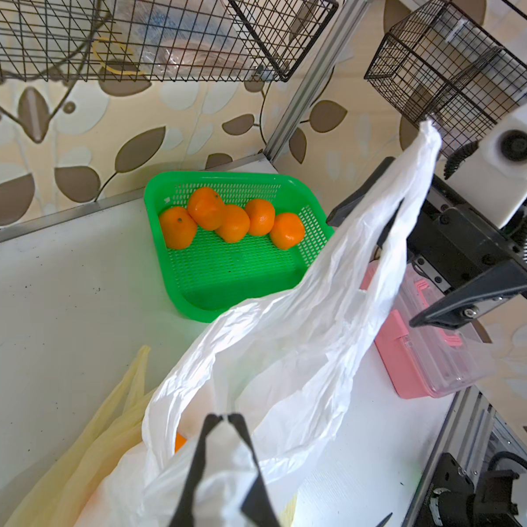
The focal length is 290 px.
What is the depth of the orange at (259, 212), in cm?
57.2
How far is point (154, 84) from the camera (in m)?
0.458
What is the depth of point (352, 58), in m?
0.649
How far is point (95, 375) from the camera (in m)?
0.414
